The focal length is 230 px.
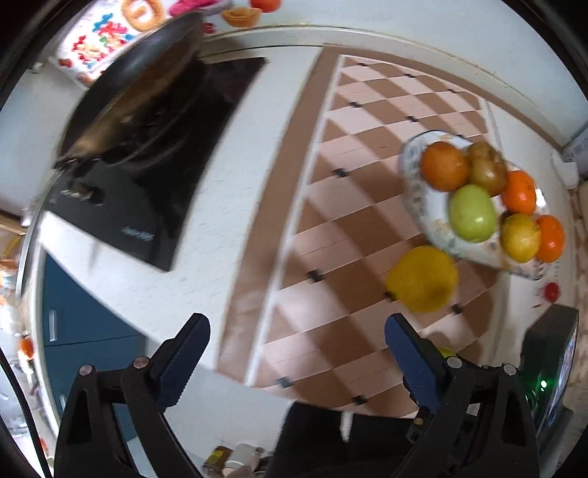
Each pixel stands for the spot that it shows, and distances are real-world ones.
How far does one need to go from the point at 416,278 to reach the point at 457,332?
115 millimetres

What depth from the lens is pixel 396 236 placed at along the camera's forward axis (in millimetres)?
225

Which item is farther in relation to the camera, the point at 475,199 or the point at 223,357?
the point at 223,357

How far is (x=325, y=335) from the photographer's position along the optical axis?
0.717ft

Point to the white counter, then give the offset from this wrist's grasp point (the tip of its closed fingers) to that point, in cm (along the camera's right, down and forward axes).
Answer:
(228, 228), offset (-7.9, -6.0, 12.3)

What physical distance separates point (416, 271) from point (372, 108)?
0.769 ft

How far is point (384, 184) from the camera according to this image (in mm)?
237

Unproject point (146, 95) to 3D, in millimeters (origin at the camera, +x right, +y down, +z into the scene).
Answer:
(-163, -169, 159)

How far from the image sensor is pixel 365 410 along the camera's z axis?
196mm

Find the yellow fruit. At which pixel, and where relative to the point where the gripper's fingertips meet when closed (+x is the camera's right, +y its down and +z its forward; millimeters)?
[422,279], offset (103, -11, 32)

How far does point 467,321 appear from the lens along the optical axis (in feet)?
0.642

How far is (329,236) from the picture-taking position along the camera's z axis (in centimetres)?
23.6

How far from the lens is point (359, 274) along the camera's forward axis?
22.4 centimetres

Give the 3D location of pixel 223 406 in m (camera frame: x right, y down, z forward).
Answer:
(-0.393, 0.846, 0.964)

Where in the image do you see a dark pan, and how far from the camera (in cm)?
(139, 92), 14.8 cm

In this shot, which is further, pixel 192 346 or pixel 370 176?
pixel 370 176

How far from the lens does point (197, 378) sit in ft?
3.312

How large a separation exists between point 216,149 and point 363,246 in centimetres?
23.2

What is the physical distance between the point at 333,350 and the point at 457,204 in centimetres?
19.5

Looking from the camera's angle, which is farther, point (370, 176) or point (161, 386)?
point (370, 176)
